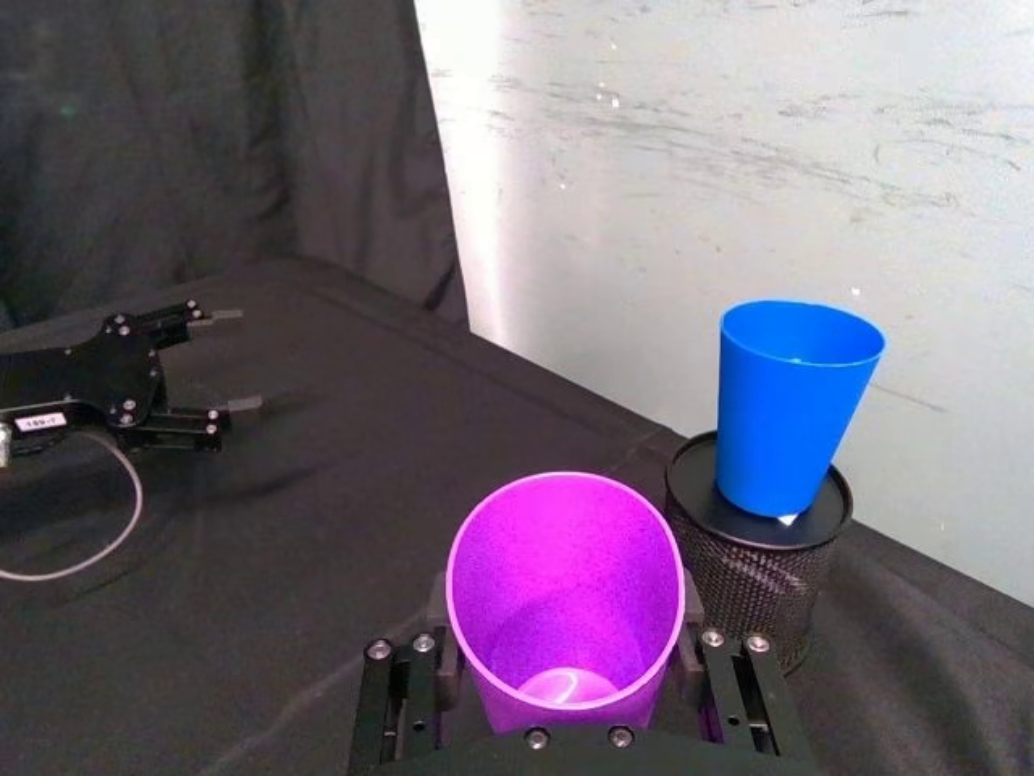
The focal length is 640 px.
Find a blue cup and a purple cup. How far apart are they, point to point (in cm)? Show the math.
Blue cup: pixel (773, 359), depth ≈ 23.9 cm
Purple cup: pixel (566, 594), depth ≈ 17.6 cm
Difference in the image plane ≈ 10.7 cm
Depth difference = 23.9 − 17.6 = 6.3 cm
Distance = √(difference in the image plane² + depth difference²) = √(10.7² + 6.3²) = 12.4 cm
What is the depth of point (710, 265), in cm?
73.3
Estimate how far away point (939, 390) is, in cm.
59.3
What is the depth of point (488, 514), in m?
0.158
